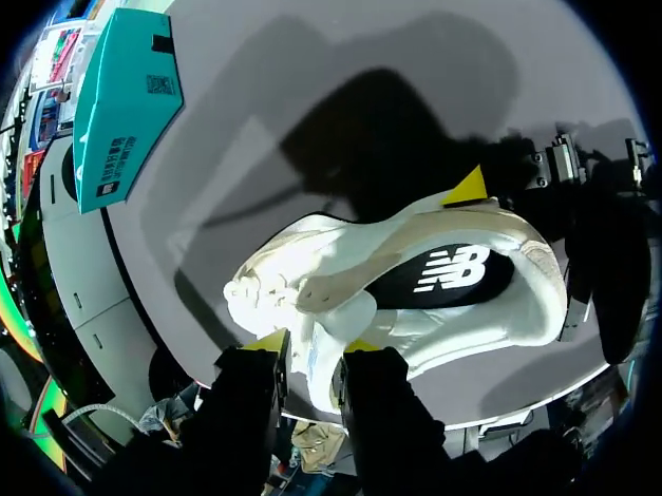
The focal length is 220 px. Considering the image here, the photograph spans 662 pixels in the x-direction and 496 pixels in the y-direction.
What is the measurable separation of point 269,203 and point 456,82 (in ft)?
0.69

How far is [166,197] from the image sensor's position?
29.1cm

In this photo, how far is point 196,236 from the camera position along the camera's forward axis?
0.943 feet

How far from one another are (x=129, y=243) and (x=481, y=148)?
0.75 meters

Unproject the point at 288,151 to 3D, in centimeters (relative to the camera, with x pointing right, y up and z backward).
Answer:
(-3.9, 9.1, -19.4)

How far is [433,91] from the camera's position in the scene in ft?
0.43

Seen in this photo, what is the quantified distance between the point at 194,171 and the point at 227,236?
4.09 inches

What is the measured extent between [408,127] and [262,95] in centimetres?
14.6

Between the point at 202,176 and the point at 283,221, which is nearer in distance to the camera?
the point at 283,221

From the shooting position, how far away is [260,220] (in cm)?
23.3

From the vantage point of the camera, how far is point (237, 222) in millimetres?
247

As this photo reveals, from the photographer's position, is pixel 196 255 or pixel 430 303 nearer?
pixel 430 303

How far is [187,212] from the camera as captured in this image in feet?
0.92

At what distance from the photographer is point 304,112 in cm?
17.5

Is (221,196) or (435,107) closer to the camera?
(435,107)

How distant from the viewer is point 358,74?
146 mm

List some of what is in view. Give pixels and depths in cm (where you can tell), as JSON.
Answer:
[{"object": "dark insole", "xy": [445, 274], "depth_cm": 14.2}, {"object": "laces", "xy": [260, 297]}, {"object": "white tongue", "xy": [313, 360]}]

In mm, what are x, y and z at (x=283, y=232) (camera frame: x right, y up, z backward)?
(-46, 15, -215)
